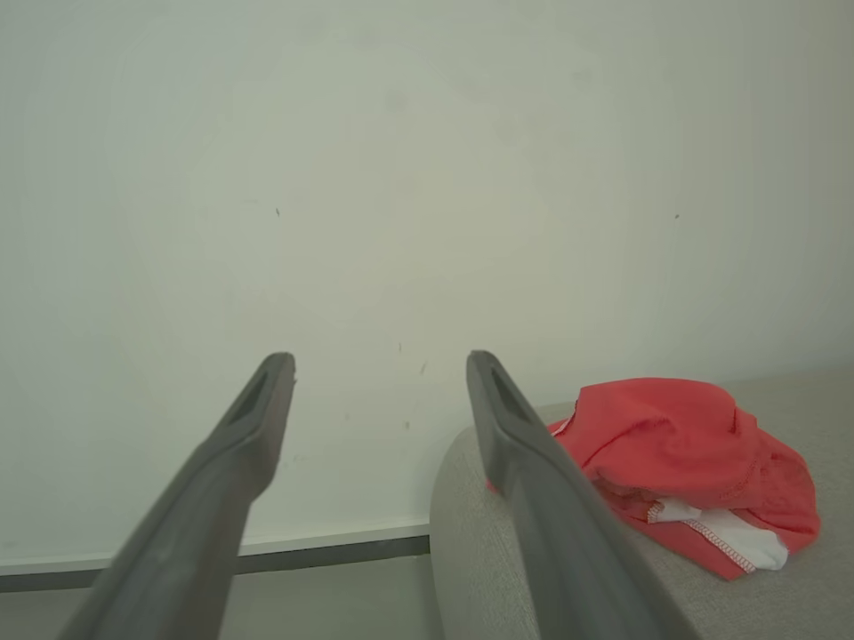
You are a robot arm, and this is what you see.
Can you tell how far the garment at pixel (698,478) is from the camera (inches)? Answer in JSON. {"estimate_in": 10.9}
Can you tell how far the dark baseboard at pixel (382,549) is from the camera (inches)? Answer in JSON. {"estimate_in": 29.2}
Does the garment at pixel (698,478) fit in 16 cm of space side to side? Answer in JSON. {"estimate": true}
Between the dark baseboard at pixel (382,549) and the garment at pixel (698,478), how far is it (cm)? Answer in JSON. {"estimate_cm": 57.5}
